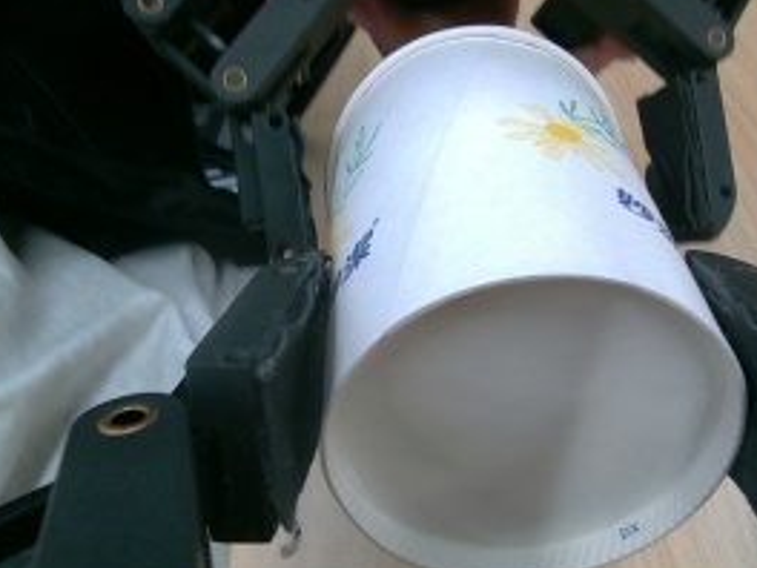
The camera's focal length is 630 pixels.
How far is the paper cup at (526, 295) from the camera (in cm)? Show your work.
True size ≈ 4.6 cm
Edges: (335, 390), (664, 227)
Size in the image = √((664 - 335)² + (390 - 227)²) = 367 px
Distance from the camera = focal length × true size / size in the image = 630 × 4.6 / 367 = 7.9 cm
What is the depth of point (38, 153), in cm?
29.1
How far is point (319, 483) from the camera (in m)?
0.235
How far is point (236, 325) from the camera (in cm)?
7.3
